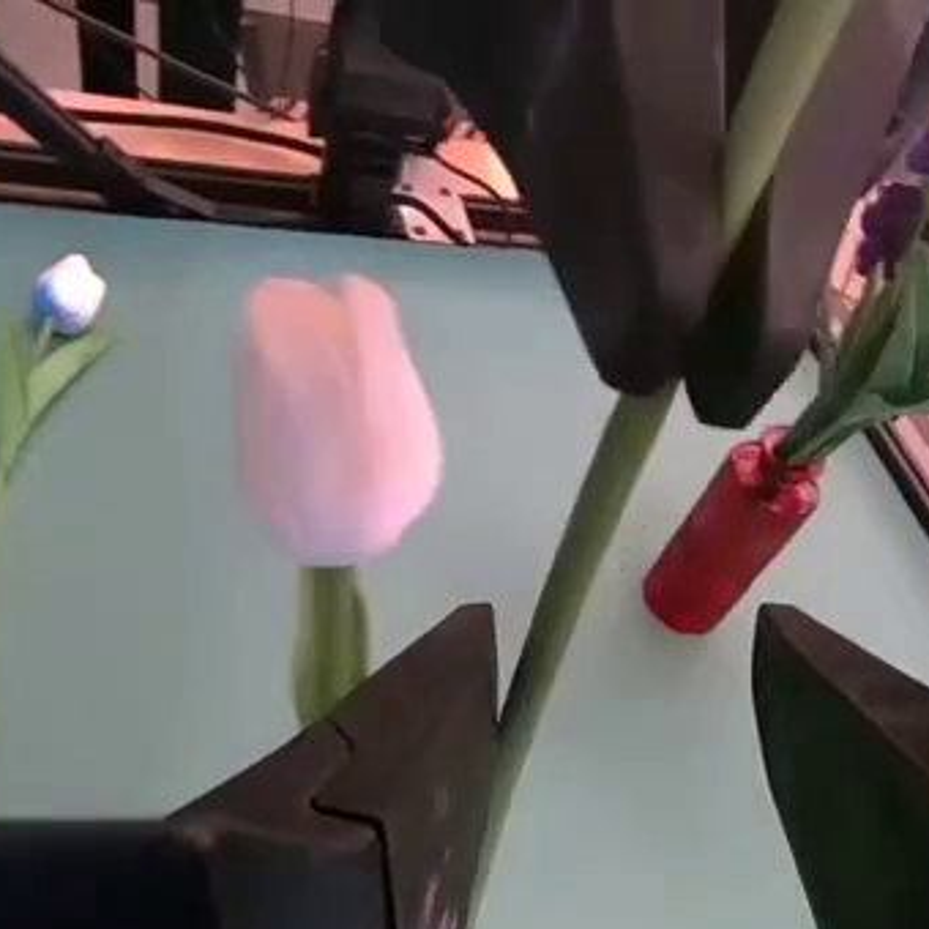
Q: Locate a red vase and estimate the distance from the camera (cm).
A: [730, 536], 46 centimetres
